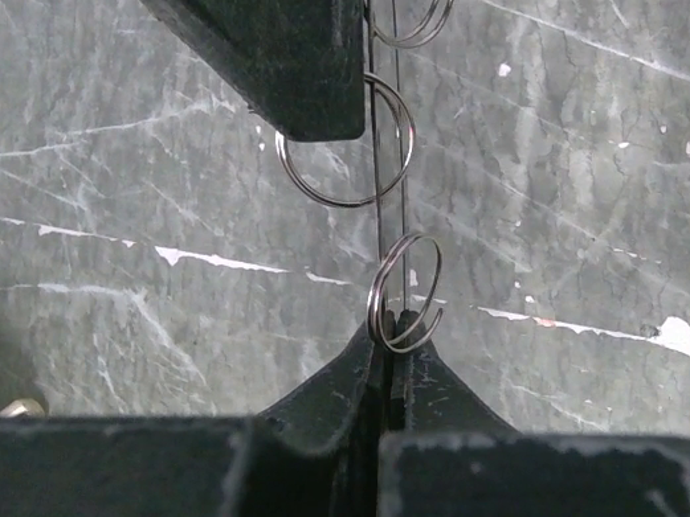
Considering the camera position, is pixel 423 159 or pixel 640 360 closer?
pixel 640 360

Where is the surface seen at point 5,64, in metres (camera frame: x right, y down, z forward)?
(-0.253, -0.147, 0.464)

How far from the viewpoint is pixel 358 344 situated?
0.383 feet

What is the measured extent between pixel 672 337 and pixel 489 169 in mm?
112

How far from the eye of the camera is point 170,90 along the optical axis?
0.379m

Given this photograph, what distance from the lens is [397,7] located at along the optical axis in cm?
30.0

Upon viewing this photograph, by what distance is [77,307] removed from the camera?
16.20 inches

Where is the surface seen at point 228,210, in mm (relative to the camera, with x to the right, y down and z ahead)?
(-67, -28, 350)

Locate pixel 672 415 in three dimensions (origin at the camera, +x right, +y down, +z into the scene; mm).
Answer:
(138, 67, 226)

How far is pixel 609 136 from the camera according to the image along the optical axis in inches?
9.58

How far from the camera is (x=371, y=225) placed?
0.991ft

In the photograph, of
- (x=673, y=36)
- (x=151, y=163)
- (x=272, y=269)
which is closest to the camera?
(x=673, y=36)

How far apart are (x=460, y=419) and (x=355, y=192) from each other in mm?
237

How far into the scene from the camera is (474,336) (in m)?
0.271

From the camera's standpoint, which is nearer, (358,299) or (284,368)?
(358,299)

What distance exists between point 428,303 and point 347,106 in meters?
0.195

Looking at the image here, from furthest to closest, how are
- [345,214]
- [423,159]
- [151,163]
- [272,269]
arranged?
[151,163] → [272,269] → [345,214] → [423,159]

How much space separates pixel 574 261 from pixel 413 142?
0.326ft

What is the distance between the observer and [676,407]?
8.87 inches

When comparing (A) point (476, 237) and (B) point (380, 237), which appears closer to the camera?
(A) point (476, 237)

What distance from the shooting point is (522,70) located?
265mm

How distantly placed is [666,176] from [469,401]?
7.75 inches

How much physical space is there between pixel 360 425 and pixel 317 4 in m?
0.059
